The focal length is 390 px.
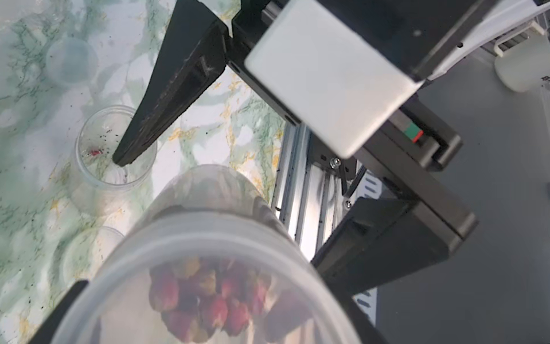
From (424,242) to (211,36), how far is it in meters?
0.108

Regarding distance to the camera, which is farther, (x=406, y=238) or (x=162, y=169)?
(x=162, y=169)

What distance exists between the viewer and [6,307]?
32.1 cm

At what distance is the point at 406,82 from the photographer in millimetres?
80

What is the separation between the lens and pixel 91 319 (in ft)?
0.237

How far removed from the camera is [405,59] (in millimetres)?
79

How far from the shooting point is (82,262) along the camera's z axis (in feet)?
1.187

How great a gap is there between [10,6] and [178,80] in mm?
115

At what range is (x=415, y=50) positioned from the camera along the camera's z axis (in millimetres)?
78

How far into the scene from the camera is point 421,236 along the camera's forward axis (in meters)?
0.161

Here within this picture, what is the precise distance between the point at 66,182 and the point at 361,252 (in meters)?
0.312

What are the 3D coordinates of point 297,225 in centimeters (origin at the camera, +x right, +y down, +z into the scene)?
(2.2, 5.5, 50.1)

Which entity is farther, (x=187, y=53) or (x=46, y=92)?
(x=46, y=92)

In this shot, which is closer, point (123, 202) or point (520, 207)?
point (123, 202)

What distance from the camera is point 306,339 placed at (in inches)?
3.09

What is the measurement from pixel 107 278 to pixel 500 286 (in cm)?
68.6

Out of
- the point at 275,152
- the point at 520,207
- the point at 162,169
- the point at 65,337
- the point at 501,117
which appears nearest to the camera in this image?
the point at 65,337

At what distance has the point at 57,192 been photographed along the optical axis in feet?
1.182

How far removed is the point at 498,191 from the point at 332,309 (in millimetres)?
734

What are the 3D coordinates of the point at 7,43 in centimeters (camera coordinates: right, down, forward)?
(-29.1, -12.7, 35.8)

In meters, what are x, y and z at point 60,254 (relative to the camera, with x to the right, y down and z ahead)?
(-0.201, 0.073, 0.352)

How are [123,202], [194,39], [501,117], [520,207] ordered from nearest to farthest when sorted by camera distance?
[194,39], [123,202], [520,207], [501,117]

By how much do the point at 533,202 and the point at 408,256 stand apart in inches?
27.86
